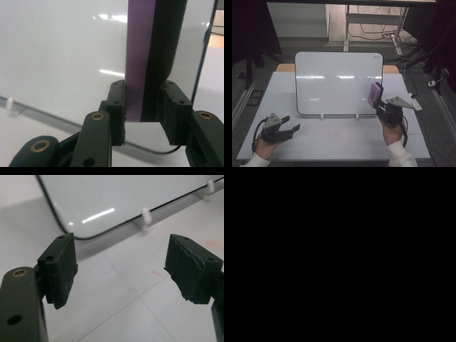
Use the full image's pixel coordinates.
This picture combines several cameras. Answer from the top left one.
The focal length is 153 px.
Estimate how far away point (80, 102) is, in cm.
21.4
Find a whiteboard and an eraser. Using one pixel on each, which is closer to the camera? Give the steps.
Whiteboard: at (50, 49), depth ≈ 22.4 cm
Eraser: at (155, 52), depth ≈ 8.3 cm
Comparison: 8.3 < 22.4
Answer: eraser
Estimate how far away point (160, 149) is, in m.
0.182
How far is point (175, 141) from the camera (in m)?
0.077
